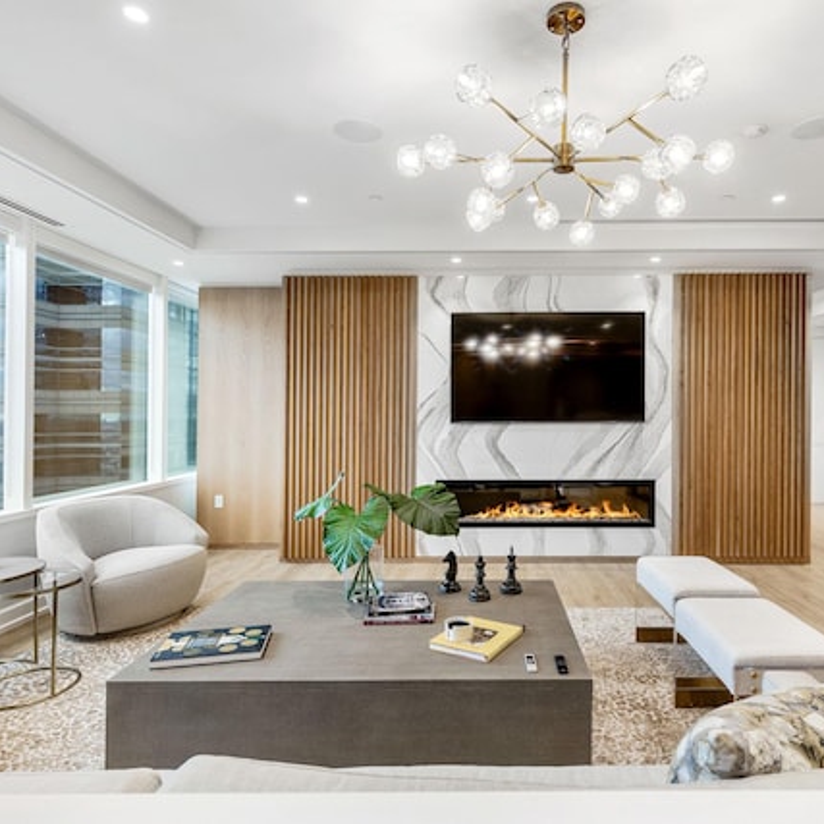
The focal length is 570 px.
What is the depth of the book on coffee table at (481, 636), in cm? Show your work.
Edge pixels: (443, 624), (519, 638)
Actual size ≈ 28.2 cm
Size in the image = sqrt((519 - 443)^2 + (638 - 624)^2) = 77 px
Depth = focal length * actual size / size in the image = 570 * 28.2 / 77 = 208.8 cm
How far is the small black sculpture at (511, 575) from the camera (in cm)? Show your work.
Edge pixels: (510, 546), (515, 595)
Actual size ≈ 23.3 cm
Size in the image = sqrt((515 - 510)^2 + (595 - 546)^2) = 49 px
Depth = focal length * actual size / size in the image = 570 * 23.3 / 49 = 271.0 cm
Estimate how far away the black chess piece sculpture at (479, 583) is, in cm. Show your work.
Edge pixels: (483, 555), (477, 602)
Actual size ≈ 21.6 cm
Size in the image = sqrt((483 - 477)^2 + (602 - 555)^2) = 47 px
Depth = focal length * actual size / size in the image = 570 * 21.6 / 47 = 262.0 cm
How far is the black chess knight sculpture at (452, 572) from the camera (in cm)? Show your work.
Edge pixels: (449, 550), (454, 593)
Actual size ≈ 20.5 cm
Size in the image = sqrt((454 - 449)^2 + (593 - 550)^2) = 43 px
Depth = focal length * actual size / size in the image = 570 * 20.5 / 43 = 271.7 cm
